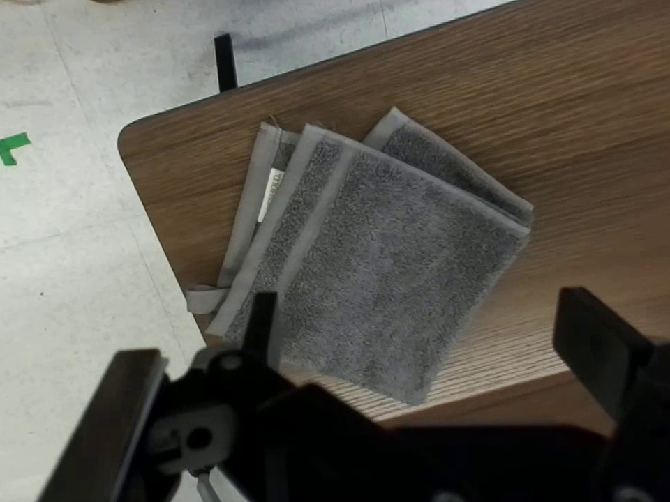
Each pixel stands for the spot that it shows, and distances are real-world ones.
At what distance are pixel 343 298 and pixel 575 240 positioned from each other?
0.18 metres

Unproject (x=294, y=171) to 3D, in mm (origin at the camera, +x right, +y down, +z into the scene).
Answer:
(-28, -55, 350)

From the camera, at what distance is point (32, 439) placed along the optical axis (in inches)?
53.21

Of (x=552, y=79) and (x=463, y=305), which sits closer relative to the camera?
(x=552, y=79)

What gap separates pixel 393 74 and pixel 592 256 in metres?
0.20

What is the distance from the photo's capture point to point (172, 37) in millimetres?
996

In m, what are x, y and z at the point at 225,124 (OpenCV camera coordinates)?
(-0.074, -0.086, 0.347)

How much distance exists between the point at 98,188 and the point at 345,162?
925mm

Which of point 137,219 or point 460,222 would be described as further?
point 137,219

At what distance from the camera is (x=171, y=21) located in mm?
985

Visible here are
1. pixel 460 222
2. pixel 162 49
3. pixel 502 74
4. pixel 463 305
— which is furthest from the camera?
pixel 162 49

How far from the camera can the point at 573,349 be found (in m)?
0.15

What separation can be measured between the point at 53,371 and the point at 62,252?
32.9cm

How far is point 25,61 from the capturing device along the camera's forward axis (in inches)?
39.58

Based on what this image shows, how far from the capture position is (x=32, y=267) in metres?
1.17

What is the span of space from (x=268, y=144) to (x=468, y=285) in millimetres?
182

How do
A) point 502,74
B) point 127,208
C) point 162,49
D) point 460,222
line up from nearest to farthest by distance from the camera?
point 502,74 < point 460,222 < point 162,49 < point 127,208

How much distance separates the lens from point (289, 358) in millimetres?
414

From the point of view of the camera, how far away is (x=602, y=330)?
0.13 metres

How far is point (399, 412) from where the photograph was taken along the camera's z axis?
444 millimetres

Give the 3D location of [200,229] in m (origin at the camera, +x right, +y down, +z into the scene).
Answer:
(-0.098, -0.016, 0.375)

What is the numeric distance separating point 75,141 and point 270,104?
88.8 cm

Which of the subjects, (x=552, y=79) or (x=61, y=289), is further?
(x=61, y=289)
